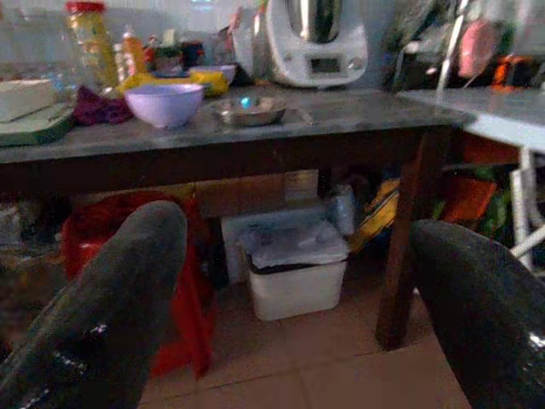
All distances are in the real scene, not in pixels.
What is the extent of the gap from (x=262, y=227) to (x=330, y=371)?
0.497m

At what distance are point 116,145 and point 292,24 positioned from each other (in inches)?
28.04

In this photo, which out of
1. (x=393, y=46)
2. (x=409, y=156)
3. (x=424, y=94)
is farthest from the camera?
(x=393, y=46)

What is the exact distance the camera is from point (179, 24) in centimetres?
110.0

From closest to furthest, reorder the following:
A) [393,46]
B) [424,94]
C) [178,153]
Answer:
[178,153], [424,94], [393,46]

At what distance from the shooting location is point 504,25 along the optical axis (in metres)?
1.022

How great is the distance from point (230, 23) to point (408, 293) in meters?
0.992

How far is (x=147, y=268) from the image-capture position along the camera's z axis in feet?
0.239

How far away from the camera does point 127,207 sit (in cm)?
92.1

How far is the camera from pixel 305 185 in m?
1.270

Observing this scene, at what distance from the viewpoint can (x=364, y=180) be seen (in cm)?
124.4

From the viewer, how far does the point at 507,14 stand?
100.9cm

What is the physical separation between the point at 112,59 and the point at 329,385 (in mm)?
1153

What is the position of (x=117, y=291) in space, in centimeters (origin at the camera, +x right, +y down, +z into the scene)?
(-2.8, 1.6, 6.4)

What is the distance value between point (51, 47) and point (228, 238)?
797mm

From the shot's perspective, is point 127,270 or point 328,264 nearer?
point 127,270

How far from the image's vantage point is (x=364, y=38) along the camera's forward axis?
3.385 ft

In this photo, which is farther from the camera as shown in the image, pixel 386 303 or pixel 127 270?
pixel 386 303

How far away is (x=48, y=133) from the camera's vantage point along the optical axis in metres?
0.583

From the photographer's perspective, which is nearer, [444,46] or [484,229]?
[444,46]

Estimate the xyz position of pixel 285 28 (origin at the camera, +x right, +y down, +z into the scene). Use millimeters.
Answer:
(37, -518, 1019)

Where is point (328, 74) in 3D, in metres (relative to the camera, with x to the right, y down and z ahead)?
(0.157, -0.369, 0.983)

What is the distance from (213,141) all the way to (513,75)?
2.929 ft
